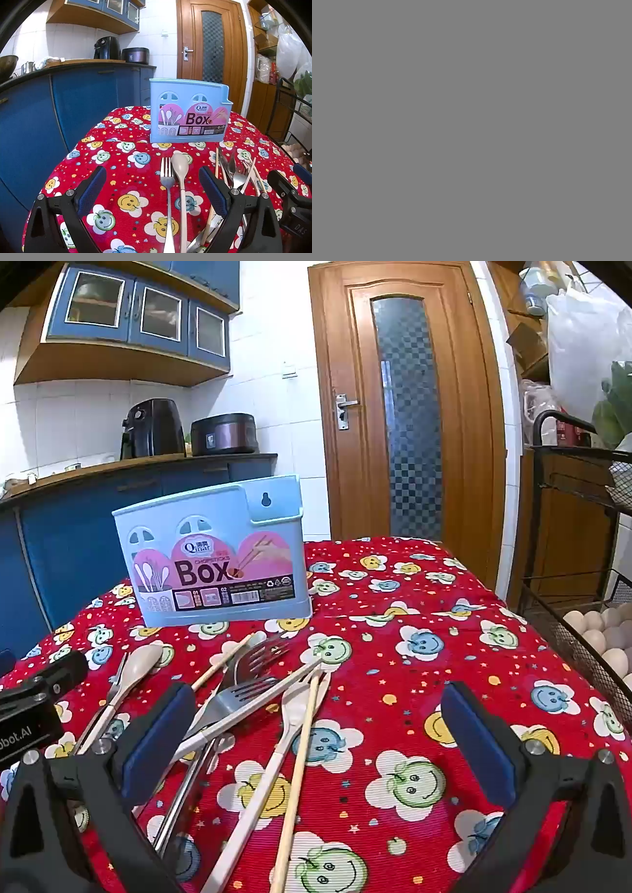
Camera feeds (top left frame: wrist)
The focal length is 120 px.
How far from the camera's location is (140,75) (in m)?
1.059

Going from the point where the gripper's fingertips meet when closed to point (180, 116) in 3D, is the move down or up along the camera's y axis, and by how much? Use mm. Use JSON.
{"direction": "up", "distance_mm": 67}

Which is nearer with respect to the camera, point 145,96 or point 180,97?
point 180,97

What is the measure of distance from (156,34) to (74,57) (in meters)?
0.992

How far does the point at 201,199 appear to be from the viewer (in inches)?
5.37

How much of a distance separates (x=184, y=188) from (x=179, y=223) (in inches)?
2.19

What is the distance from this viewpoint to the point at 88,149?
0.234 meters

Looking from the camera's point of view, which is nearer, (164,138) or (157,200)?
(157,200)

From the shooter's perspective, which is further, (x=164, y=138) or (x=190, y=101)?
(x=164, y=138)

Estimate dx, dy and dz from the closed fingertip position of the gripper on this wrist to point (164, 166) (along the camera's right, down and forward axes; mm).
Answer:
(19, 21, 64)

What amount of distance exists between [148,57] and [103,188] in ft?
4.462

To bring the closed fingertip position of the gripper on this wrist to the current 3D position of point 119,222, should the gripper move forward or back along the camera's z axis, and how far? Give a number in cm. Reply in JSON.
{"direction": "back", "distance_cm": 2.1}

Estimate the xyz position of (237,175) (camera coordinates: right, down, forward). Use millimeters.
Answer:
(134, 67, 149)

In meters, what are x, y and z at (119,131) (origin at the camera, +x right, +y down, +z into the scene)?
(-0.092, -0.004, 0.316)

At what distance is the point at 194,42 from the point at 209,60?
0.266 m

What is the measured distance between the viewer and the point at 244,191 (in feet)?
0.439

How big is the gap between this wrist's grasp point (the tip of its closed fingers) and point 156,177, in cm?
6.2

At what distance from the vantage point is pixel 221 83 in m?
1.166

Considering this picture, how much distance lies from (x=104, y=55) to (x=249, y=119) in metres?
1.565

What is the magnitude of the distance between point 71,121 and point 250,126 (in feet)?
2.534

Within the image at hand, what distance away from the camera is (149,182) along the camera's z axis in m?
0.170

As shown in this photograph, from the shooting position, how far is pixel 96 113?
0.641 metres

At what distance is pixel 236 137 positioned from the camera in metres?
0.296

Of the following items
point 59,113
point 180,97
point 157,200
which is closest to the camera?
point 157,200

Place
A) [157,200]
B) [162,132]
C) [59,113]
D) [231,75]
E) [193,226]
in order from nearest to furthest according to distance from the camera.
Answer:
[193,226], [157,200], [162,132], [59,113], [231,75]

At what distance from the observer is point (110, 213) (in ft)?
0.385

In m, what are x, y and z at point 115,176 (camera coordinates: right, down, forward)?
(-0.060, 0.068, 0.174)
